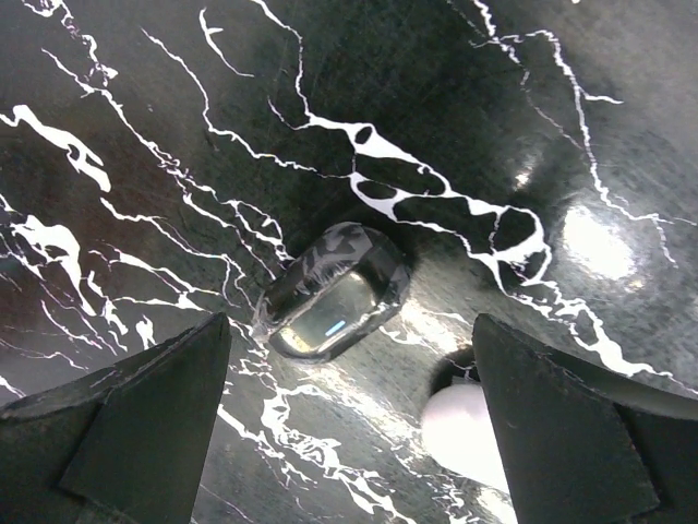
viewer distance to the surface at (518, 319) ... 163mm
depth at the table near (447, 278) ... 164mm
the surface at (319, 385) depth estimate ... 201mm
